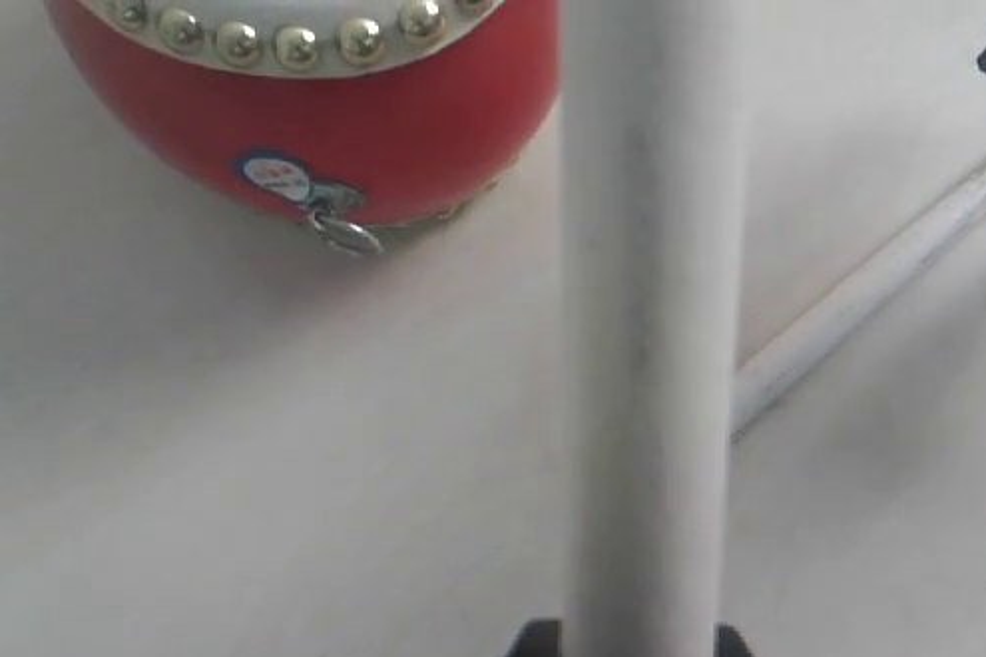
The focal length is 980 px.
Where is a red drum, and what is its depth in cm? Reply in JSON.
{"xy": [343, 114], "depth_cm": 23.0}
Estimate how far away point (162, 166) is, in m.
0.31
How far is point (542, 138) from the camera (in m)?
0.32
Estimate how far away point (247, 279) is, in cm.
30.3
